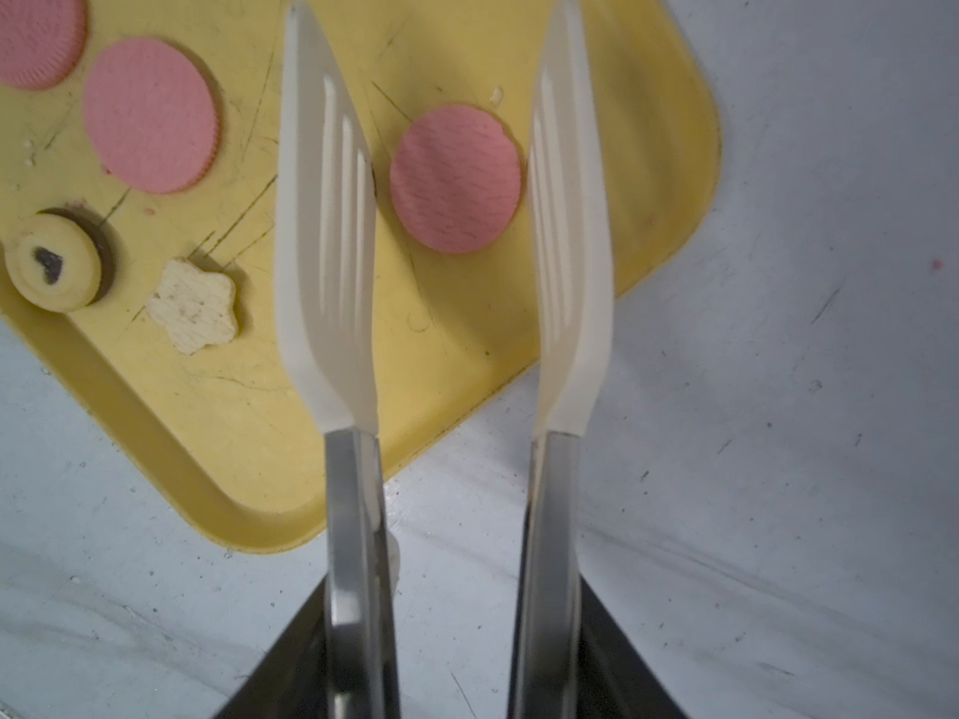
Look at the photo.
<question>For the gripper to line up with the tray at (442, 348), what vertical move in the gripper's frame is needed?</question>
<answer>2.6 cm up</answer>
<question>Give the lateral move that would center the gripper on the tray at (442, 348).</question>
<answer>0.5 cm to the left</answer>
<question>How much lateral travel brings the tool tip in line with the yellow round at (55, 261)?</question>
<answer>13.6 cm to the left</answer>
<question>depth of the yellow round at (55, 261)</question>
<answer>13.6 cm</answer>
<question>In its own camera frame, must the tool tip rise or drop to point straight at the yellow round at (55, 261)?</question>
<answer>up</answer>
